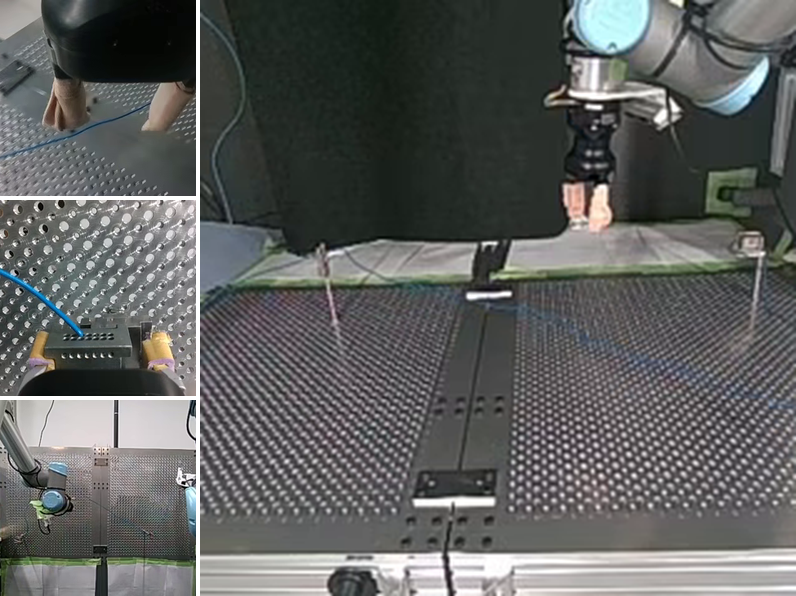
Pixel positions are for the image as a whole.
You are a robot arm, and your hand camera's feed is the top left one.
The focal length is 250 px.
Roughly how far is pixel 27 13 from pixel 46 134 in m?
0.47

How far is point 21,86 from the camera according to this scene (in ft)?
1.73

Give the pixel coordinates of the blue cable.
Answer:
[109, 121]

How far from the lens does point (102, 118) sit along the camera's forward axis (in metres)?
0.49

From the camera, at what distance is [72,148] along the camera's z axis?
0.44 metres

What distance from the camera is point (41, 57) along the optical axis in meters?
0.60

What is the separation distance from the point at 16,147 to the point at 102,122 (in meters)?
0.16

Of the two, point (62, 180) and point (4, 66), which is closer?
point (62, 180)

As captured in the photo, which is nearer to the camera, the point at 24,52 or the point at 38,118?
the point at 38,118

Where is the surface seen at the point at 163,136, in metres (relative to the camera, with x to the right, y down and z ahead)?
(0.128, 0.075, 0.484)

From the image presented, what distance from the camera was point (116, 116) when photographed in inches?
19.82

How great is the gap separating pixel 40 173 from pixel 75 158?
0.06 meters

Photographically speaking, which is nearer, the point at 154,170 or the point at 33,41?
the point at 154,170

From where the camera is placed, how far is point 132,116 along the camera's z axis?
50.9 centimetres

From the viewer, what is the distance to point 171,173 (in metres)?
0.43

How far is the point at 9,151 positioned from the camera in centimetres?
42.4

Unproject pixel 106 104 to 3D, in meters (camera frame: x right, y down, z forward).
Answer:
(0.018, 0.015, 0.522)

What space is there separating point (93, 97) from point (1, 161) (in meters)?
0.22
